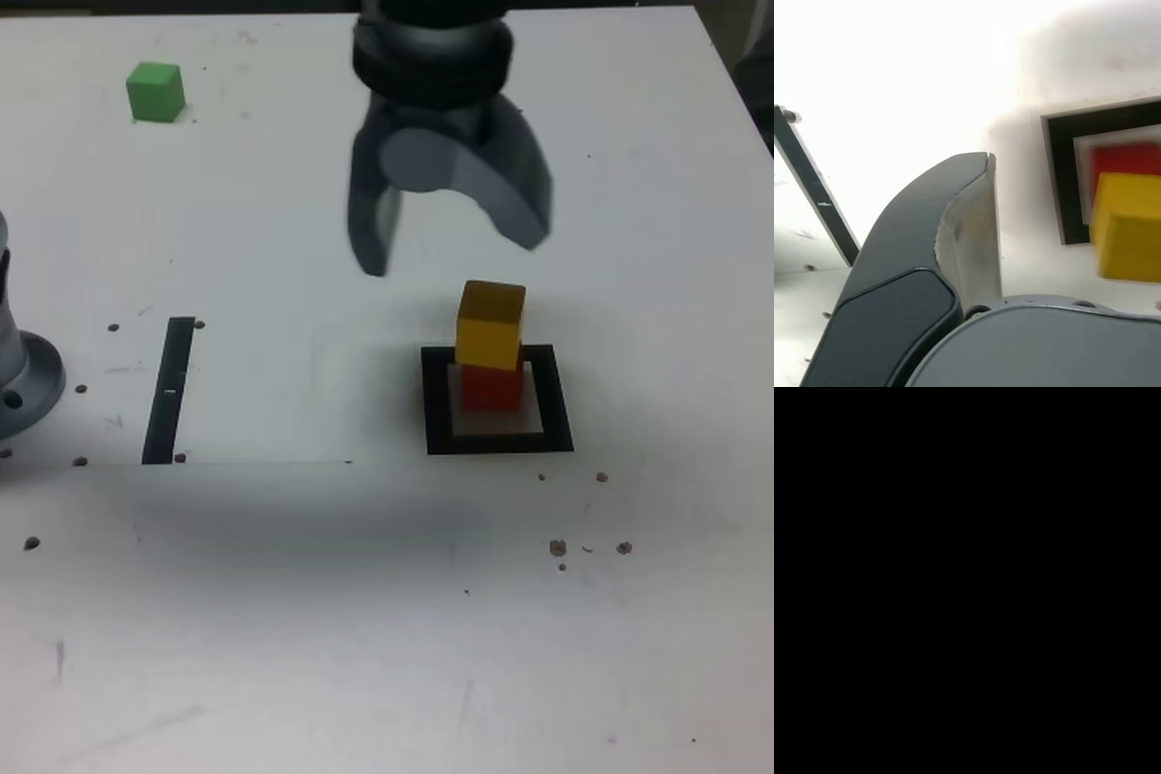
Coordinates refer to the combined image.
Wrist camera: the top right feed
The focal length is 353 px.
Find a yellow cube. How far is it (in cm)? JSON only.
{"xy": [1144, 226], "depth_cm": 16.0}
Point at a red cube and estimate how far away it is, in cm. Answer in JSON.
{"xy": [1131, 160], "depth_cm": 20.5}
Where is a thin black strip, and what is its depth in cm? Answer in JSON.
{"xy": [807, 180], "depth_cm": 26.7}
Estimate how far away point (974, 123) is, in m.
0.227
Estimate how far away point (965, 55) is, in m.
0.206
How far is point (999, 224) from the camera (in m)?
0.269
